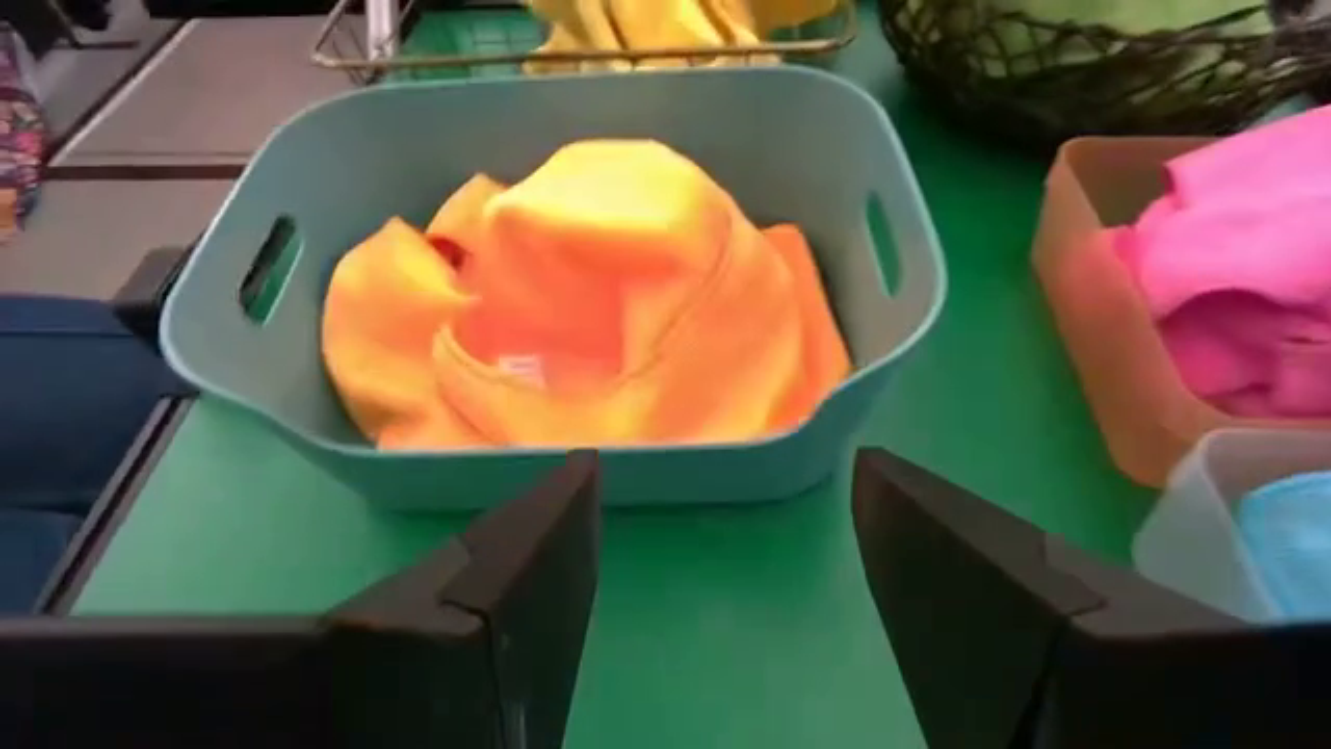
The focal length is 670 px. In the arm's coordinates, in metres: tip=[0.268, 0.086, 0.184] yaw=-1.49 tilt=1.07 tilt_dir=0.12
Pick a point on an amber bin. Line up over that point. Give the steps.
Amber bin: at (1107, 175)
Spot straight below the gripper: (728, 747)
Error right in the image ≈ 0.231 m
Error up in the image ≈ 0.274 m
Image right, in the arm's axes = (cos(yaw), sin(yaw)) = (cos(-1.49), sin(-1.49)) = (0.081, -0.997)
Image up, in the arm's axes = (-sin(yaw), cos(yaw)) = (0.997, 0.081)
Move = error right · image right + error up · image up = 0.231 · (0.081, -0.997) + 0.274 · (0.997, 0.081) = (0.292, -0.208) m
New position = tip + move = (0.268, 0.086) + (0.292, -0.208) = (0.560, -0.122) m
Length of the move = √(0.292² + (-0.208)²) = 0.359 m
Already lined up (within 0.02 m)? 0.359 ≥ 0.02, so no
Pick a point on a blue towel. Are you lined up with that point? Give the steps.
Blue towel: at (1286, 508)
Spot straight below the gripper: (728, 747)
Error right in the image ≈ 0.194 m
Error up in the image ≈ 0.057 m
Image right, in the arm's axes = (cos(yaw), sin(yaw)) = (cos(-1.49), sin(-1.49)) = (0.081, -0.997)
Image up, in the arm's axes = (-sin(yaw), cos(yaw)) = (0.997, 0.081)
Move = error right · image right + error up · image up = 0.194 · (0.081, -0.997) + 0.057 · (0.997, 0.081) = (0.073, -0.189) m
New position = tip + move = (0.268, 0.086) + (0.073, -0.189) = (0.341, -0.103) m
Length of the move = √(0.073² + (-0.189)²) = 0.203 m
Lined up (within 0.02 m)? 0.203 ≥ 0.02, so no
